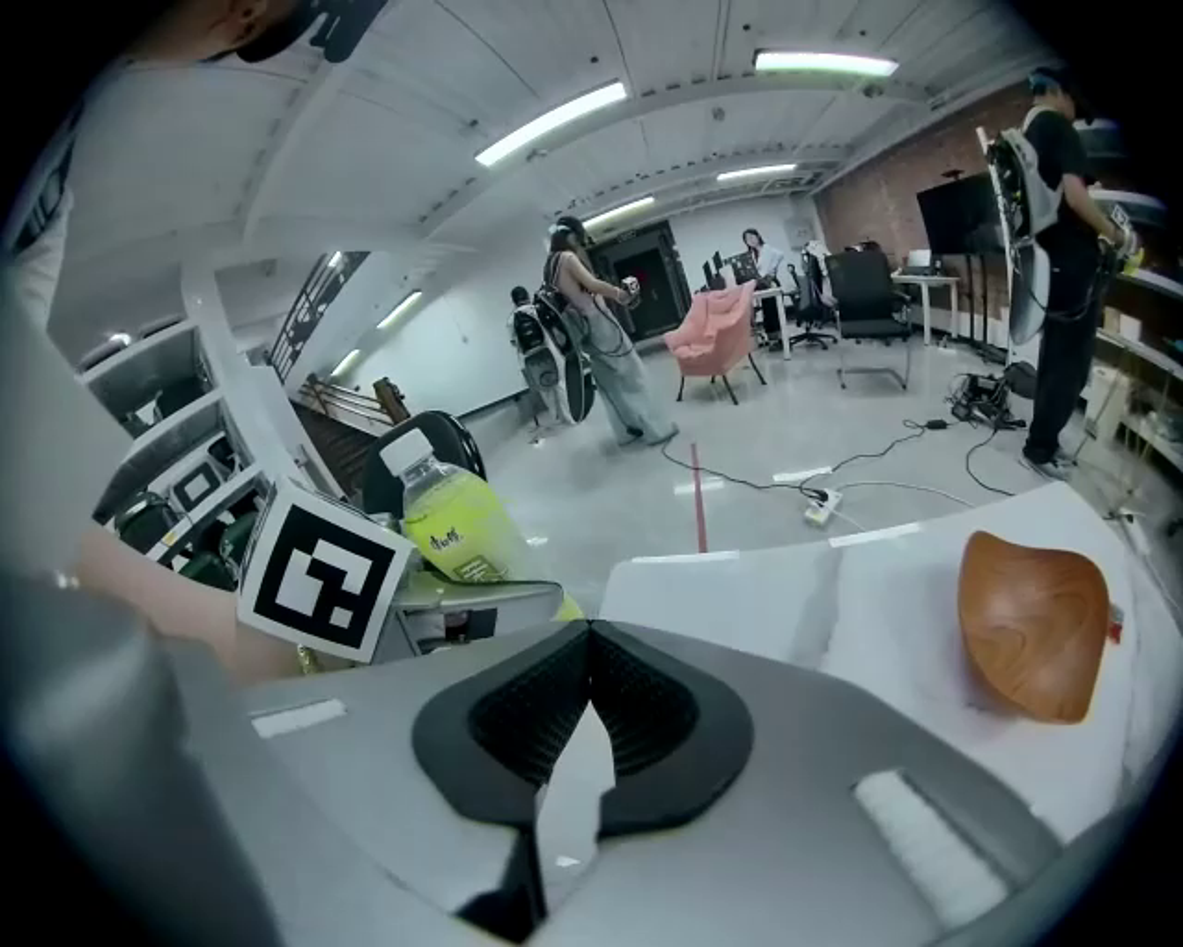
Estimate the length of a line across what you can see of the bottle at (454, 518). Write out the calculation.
Real span ≈ 6.2 cm
Edges: (419, 551), (491, 486)
Apparent span = √((491 - 419)² + (551 - 486)²) = 97 px
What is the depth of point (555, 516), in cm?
153.6
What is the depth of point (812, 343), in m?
2.705
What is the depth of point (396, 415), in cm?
378.2
